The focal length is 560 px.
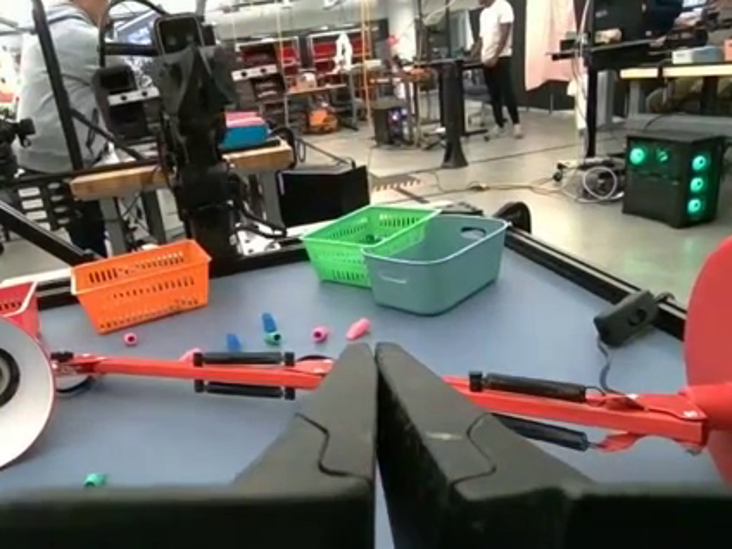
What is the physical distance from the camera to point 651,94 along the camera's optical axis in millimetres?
3767

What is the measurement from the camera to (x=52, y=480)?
0.363 meters

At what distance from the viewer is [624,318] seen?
0.465 meters

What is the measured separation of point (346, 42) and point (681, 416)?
17.608ft

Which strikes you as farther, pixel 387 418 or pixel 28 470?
pixel 28 470

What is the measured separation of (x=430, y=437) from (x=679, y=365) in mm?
426

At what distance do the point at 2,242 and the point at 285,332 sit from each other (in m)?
4.300

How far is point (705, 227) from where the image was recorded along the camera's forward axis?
3.183 meters

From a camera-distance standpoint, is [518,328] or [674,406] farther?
[518,328]

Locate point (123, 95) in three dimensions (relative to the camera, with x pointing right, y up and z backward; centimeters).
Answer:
(-23.9, 17.6, -53.3)

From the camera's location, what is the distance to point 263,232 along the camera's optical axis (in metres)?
0.793

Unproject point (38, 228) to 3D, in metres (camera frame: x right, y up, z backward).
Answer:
(-0.408, 0.057, -0.662)

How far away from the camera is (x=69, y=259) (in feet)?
2.213

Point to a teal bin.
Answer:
[435,259]

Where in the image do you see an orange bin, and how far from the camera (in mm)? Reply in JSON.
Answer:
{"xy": [140, 285], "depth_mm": 591}

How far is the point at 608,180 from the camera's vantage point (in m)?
3.899

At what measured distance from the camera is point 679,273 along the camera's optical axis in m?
2.621

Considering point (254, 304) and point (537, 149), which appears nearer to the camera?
point (254, 304)

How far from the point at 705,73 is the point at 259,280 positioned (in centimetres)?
323.9

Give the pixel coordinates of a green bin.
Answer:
(359,244)
